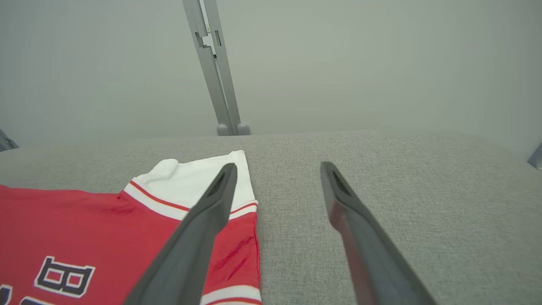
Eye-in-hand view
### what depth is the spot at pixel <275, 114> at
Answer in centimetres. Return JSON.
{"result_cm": 63.1}

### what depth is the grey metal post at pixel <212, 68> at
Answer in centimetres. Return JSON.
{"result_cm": 57.3}

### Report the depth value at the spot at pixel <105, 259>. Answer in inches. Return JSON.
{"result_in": 7.3}

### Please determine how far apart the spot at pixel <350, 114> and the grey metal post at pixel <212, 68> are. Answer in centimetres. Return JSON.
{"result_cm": 41.0}

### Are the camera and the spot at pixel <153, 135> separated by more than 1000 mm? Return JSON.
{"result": false}

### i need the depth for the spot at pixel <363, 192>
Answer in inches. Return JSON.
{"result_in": 8.9}

